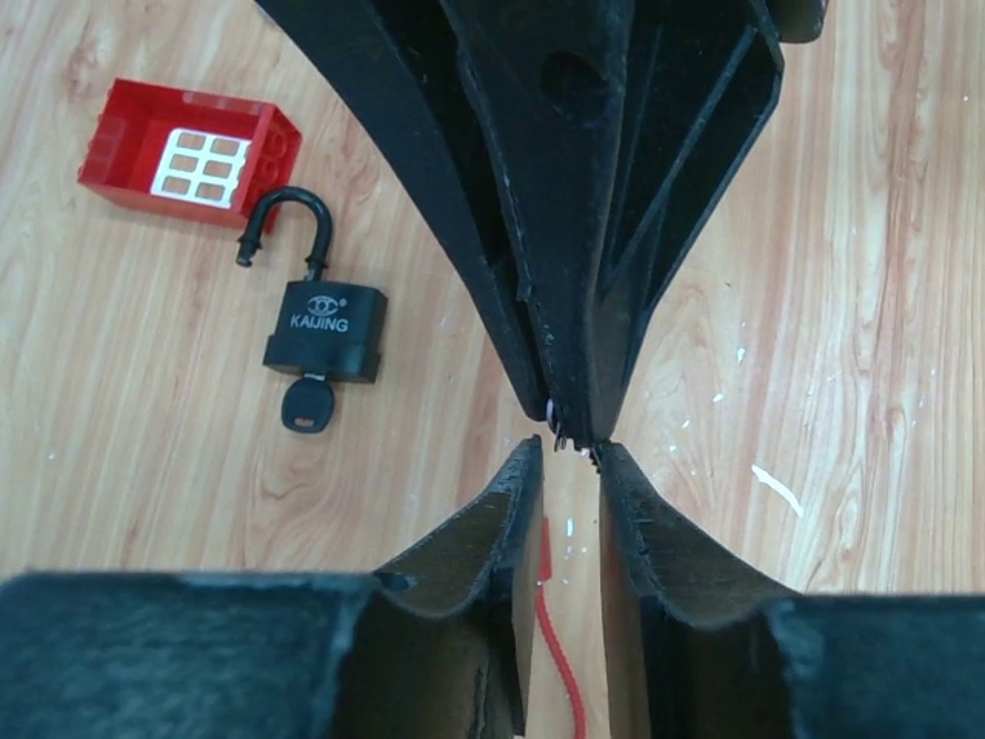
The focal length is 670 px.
What direction, left or right, puts the gripper in line with the red block? left
Measured only along the gripper's pointing direction, how far away from the fingertips is the black padlock at pixel <323, 342>, in millimeters? 143 millimetres
how far forward must the claw go to be level with the red block
(in millimeters) 266 millimetres
need to line the fingers up with the black padlock at pixel <323, 342>, which way, left or right? left
